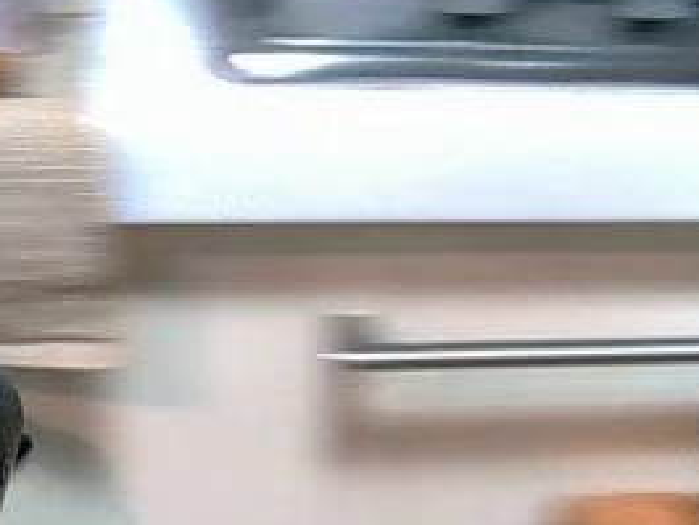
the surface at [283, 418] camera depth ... 41.2 cm
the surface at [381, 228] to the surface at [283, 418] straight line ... 8.8 cm
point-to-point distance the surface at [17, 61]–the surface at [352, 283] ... 14.3 cm
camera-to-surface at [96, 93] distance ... 36.7 cm
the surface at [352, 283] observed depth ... 39.2 cm
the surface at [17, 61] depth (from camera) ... 36.5 cm
